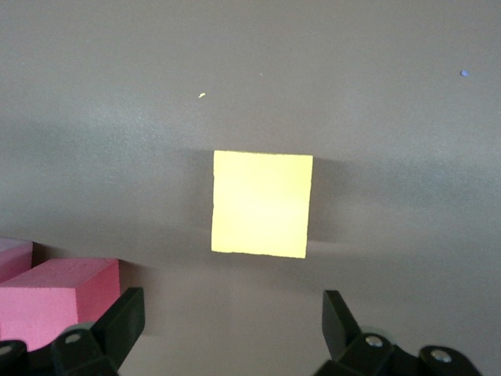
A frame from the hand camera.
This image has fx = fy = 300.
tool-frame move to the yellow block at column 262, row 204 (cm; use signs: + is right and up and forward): [2, 5, 3]
